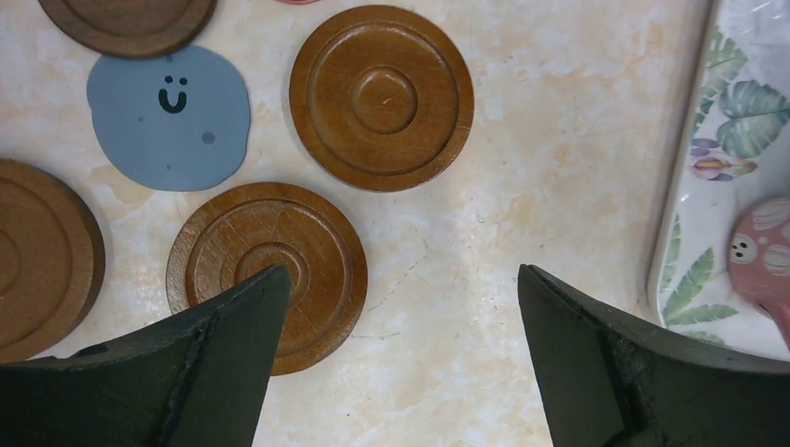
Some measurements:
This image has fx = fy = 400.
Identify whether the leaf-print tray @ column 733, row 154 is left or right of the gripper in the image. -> My answer: right.
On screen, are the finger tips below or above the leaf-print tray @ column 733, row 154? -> The finger tips appear below the leaf-print tray @ column 733, row 154 in the camera image.
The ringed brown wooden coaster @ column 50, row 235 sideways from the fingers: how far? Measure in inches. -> Looks like 7.1 inches left.
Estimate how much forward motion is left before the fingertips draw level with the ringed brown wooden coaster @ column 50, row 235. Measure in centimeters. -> Approximately 4.6 centimeters.
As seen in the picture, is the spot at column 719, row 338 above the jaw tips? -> No.
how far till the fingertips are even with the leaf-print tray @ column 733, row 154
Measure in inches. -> 5.6 inches in the pointing direction.
